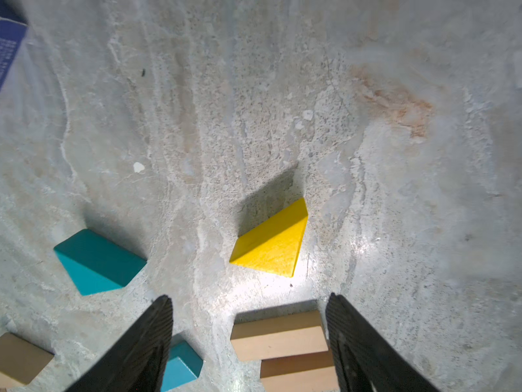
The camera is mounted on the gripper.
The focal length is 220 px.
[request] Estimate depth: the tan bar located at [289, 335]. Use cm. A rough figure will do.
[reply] 17
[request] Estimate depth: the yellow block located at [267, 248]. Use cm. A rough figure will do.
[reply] 13
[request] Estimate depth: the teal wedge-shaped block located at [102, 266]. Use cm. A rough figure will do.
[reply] 16
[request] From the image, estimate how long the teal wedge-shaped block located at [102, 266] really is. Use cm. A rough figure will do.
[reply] 6
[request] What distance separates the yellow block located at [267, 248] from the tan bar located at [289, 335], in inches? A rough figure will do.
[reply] 3
